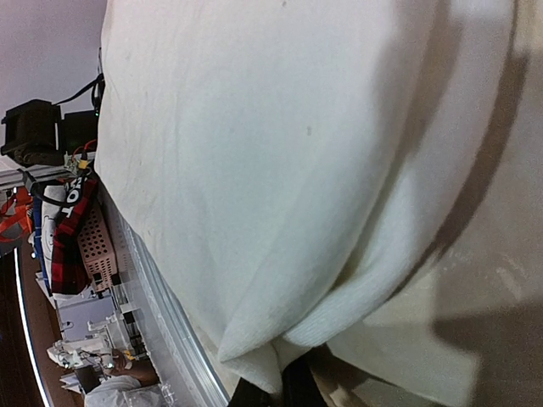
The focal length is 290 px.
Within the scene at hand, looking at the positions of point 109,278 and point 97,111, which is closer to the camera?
point 97,111

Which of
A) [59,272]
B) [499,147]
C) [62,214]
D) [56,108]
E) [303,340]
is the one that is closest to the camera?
[499,147]

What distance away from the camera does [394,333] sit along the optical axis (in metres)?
0.061

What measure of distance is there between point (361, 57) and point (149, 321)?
1.453 feet

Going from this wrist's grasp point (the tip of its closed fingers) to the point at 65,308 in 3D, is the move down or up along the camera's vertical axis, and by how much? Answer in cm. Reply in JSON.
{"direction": "down", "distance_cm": 139.3}

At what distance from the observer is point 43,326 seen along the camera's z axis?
10.134ft

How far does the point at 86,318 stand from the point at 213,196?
154.19 inches

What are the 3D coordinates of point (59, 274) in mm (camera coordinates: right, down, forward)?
(-455, 153, 490)

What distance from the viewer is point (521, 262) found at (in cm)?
3.7

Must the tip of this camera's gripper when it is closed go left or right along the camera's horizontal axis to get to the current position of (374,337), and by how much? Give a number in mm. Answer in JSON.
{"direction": "right", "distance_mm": 25}

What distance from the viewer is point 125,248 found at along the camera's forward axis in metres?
0.412

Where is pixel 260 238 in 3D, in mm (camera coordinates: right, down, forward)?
(-4, 11, 85)

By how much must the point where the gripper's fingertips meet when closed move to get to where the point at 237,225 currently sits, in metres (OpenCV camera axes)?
(-0.013, -0.045, 0.001)

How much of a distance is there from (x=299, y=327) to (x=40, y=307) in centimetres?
504.4

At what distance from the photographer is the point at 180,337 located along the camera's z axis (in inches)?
9.33

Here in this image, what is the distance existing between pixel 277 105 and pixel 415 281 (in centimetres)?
5.3

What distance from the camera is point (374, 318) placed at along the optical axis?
65 millimetres

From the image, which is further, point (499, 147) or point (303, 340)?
point (303, 340)

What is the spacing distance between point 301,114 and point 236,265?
0.056 meters

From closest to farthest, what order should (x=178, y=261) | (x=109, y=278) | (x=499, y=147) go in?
1. (x=499, y=147)
2. (x=178, y=261)
3. (x=109, y=278)

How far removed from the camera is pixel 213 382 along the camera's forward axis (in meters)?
0.193

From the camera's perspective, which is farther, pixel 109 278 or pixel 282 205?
pixel 109 278

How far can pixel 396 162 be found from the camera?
1.93 inches

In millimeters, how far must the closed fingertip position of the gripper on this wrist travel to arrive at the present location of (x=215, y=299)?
33

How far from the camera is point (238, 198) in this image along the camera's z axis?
0.091 metres

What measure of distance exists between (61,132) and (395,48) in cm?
42.5

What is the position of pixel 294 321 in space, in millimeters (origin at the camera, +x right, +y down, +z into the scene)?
(5, 29, 67)
